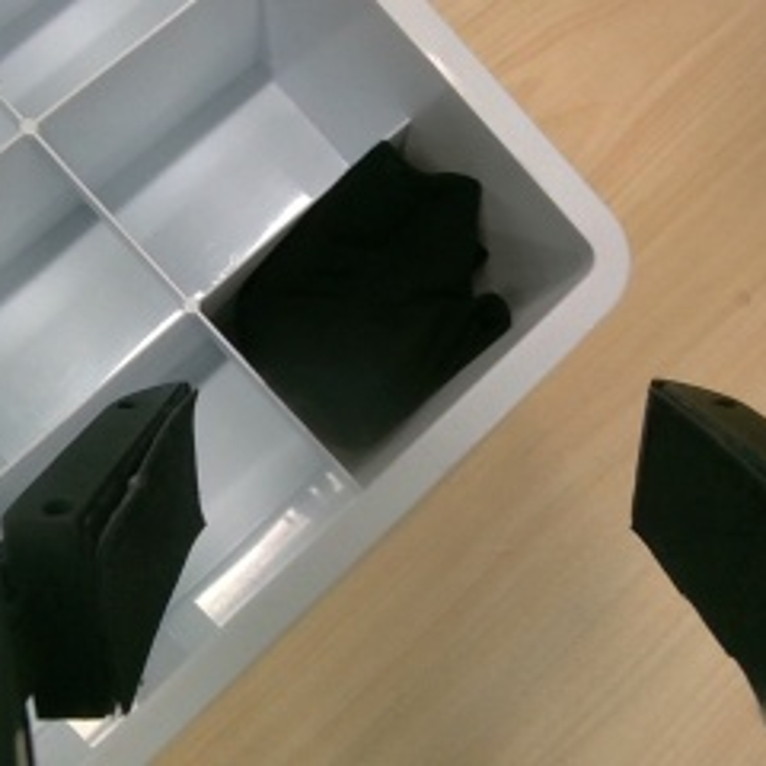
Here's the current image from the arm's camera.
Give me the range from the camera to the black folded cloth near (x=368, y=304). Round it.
0.18m
